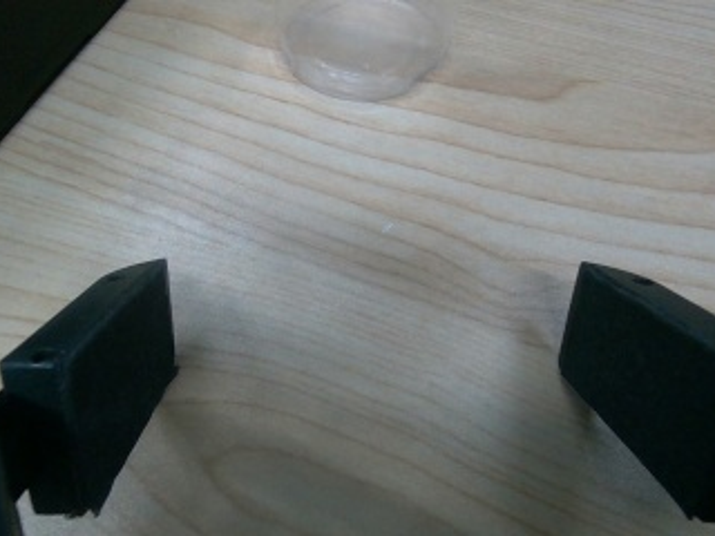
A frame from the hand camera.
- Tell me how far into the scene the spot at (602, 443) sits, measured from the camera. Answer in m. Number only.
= 0.098
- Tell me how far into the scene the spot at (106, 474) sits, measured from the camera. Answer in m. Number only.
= 0.064
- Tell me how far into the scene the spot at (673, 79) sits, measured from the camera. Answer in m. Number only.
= 0.145
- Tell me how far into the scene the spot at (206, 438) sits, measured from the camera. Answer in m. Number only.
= 0.092
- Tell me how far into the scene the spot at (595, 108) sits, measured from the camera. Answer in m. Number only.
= 0.139
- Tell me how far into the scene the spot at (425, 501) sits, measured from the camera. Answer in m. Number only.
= 0.091
